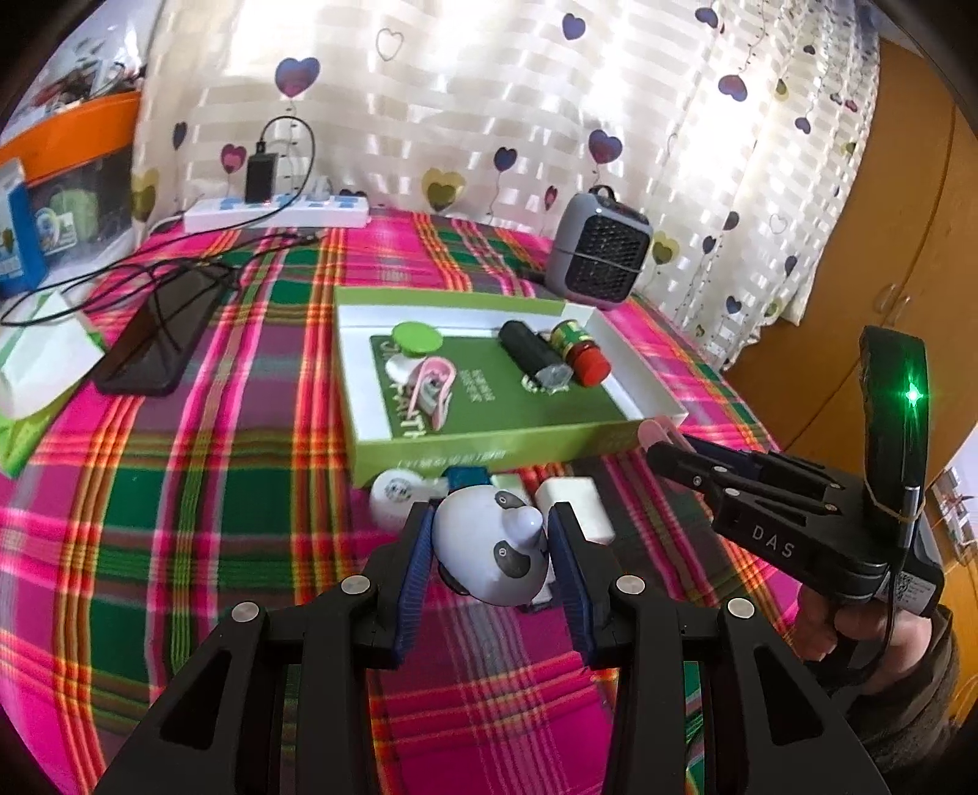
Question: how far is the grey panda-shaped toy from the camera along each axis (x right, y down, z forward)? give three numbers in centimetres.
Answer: [0.1, 3.9, 10.4]

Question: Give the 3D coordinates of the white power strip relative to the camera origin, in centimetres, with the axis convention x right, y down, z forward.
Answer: [-20.4, -25.1, 38.8]

